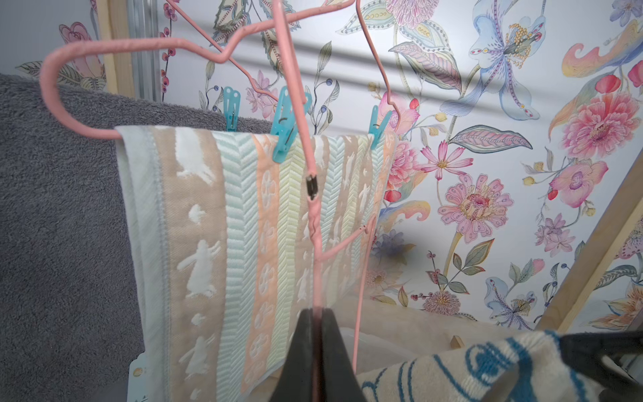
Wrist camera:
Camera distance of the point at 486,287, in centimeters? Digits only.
55.6
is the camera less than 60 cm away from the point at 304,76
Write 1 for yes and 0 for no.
1
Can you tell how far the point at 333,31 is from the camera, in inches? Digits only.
16.5
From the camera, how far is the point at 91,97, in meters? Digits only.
0.218
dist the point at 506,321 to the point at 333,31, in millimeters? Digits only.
762
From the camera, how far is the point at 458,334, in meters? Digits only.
0.529
